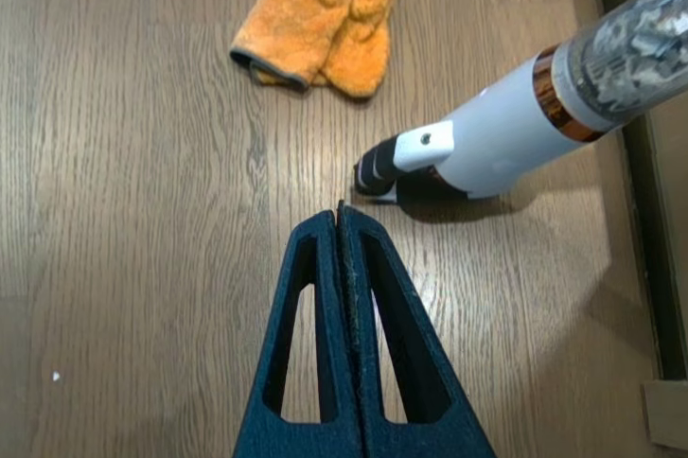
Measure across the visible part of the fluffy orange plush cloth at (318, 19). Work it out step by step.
Real size ~ 15.0 cm
Endpoints: (251, 10), (387, 29)
Size in the image = sqrt((387 - 251)**2 + (29 - 10)**2) = 137 px
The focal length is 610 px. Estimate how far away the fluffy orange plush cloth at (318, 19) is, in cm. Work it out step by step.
Distance from the camera = focal length * real size / size in the image = 610 * 15.0 / 137 = 66.8 cm
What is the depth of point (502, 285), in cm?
61.6
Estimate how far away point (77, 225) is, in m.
0.639
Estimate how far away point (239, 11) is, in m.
0.682
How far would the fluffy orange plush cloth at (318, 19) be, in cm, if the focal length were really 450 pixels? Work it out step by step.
Distance from the camera = focal length * real size / size in the image = 450 * 15.0 / 137 = 49.3 cm
